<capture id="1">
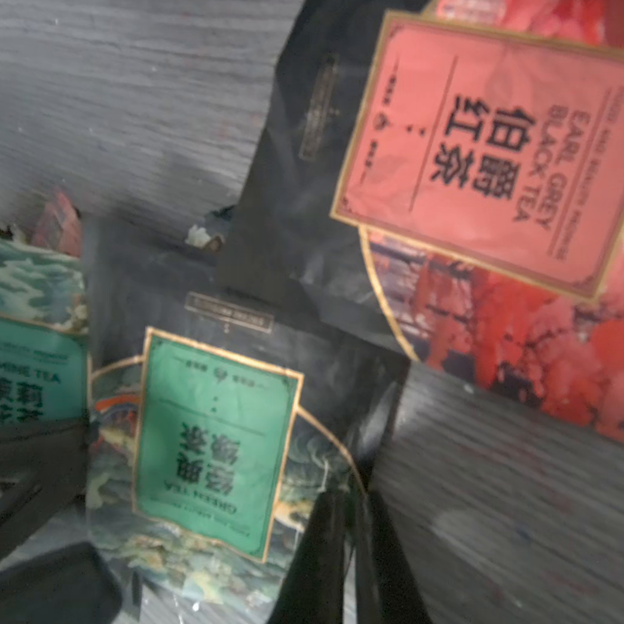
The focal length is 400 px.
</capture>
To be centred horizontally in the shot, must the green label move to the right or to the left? right
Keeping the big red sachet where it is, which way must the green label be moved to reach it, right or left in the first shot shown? right
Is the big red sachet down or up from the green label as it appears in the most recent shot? up
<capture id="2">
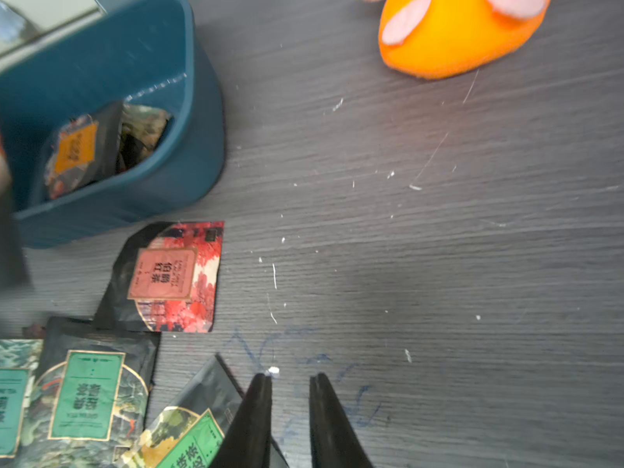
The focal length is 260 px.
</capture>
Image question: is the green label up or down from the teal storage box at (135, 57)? down
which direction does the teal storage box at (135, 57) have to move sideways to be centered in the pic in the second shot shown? right
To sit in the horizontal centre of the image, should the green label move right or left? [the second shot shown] right
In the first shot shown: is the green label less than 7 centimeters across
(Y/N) Y
